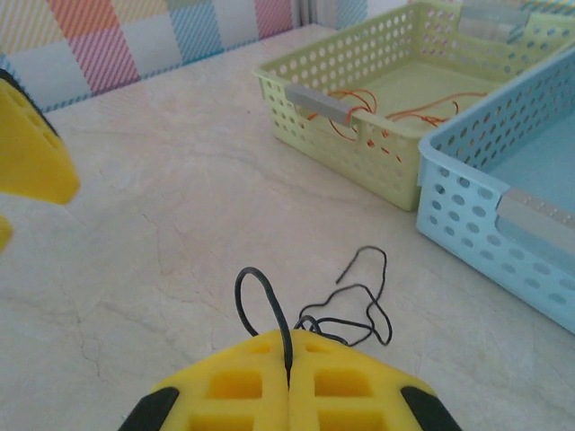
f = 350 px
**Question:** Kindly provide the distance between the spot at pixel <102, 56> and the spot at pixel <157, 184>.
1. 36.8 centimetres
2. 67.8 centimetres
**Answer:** 1. 36.8 centimetres

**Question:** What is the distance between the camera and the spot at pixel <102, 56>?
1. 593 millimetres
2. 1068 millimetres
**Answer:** 1. 593 millimetres

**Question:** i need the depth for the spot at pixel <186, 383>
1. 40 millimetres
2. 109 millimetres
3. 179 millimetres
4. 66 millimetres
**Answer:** 4. 66 millimetres

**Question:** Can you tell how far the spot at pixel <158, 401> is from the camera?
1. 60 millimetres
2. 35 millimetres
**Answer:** 1. 60 millimetres

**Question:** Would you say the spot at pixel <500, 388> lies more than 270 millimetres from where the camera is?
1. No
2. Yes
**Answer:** 1. No

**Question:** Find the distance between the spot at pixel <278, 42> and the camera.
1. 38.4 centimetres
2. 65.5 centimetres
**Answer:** 2. 65.5 centimetres

